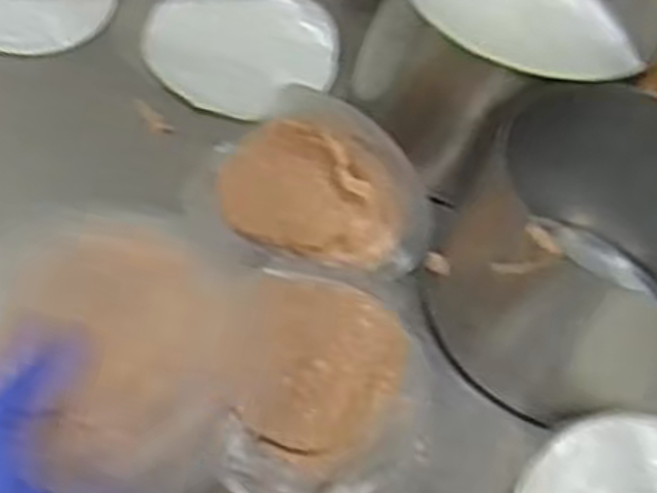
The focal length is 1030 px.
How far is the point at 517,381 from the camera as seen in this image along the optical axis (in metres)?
0.554

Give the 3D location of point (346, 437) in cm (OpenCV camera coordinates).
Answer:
(0.4, 8.6, 48.6)

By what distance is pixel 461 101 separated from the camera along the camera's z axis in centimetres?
60.4

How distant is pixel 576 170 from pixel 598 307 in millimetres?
89

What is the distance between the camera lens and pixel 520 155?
599 mm

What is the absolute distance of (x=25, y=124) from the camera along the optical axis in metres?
0.605

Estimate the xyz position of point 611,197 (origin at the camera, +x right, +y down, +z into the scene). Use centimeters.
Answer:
(14.0, -2.7, 59.2)

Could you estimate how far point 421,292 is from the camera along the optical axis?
579 mm

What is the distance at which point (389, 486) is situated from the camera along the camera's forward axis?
0.512 meters

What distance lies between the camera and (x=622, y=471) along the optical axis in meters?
0.515

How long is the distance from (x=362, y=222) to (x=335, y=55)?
159 millimetres

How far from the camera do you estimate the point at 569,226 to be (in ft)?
2.002

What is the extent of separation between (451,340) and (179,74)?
238 millimetres

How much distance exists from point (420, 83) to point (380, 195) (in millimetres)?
82

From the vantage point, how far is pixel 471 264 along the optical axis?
0.555 meters

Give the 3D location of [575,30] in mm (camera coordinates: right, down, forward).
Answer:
(136, -128, 653)
